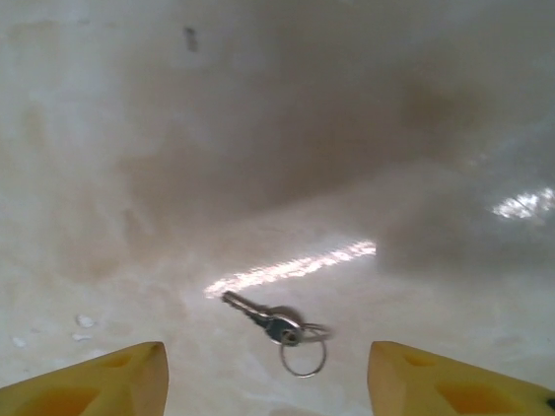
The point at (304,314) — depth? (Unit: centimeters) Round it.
13
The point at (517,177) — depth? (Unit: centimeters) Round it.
10
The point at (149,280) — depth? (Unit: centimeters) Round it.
14
